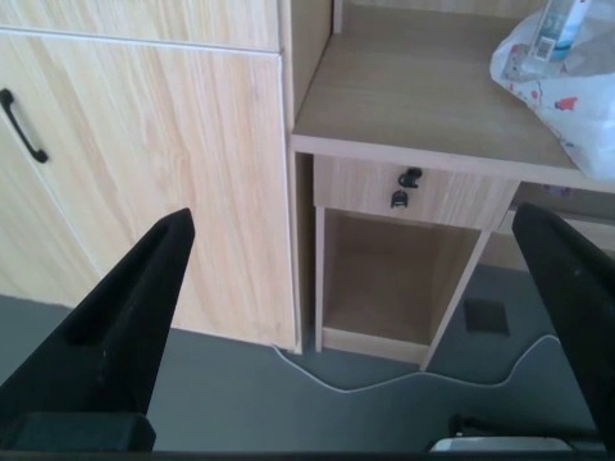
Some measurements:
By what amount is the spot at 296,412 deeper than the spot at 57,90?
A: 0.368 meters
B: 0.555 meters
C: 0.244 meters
A
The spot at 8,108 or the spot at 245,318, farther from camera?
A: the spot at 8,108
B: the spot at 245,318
B
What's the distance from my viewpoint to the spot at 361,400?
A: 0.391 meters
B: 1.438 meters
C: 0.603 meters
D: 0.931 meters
D
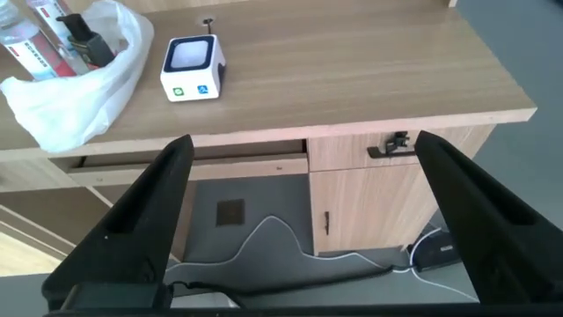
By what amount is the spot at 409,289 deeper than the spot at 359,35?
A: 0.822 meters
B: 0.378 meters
B
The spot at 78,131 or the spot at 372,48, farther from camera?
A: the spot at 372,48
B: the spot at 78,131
A
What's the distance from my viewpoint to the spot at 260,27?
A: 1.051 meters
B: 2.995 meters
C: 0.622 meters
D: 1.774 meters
C
